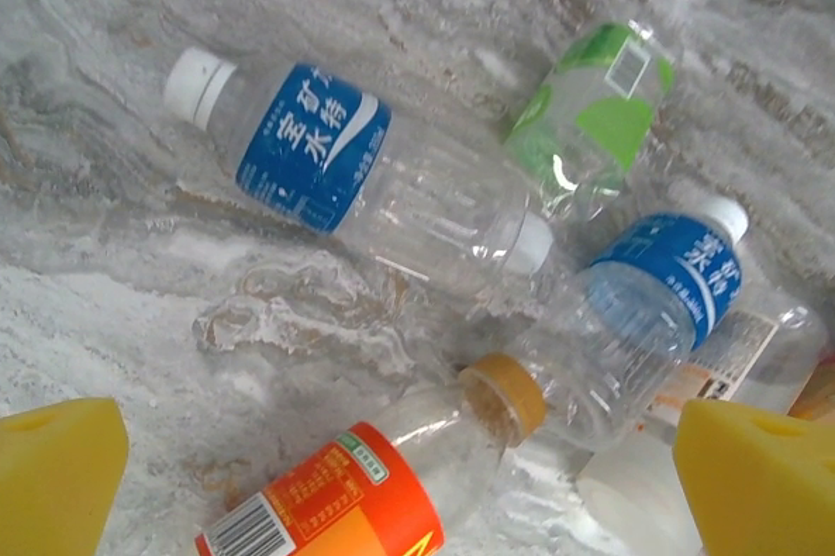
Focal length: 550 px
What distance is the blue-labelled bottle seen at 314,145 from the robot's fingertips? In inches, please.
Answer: 5.6
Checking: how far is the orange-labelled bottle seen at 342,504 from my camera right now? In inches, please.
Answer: 7.7
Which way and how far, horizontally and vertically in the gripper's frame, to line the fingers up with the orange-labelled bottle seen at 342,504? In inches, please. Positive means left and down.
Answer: 0.8, 4.1
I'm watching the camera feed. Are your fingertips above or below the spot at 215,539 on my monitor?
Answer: above
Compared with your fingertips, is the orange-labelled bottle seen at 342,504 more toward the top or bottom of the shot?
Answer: bottom
